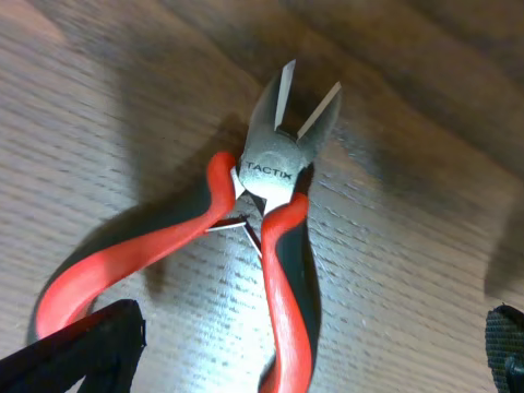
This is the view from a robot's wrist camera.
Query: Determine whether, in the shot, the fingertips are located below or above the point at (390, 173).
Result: below
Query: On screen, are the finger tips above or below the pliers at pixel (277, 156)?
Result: below
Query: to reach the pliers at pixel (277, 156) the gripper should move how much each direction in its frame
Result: left by 7 mm, up by 47 mm, forward by 1 mm
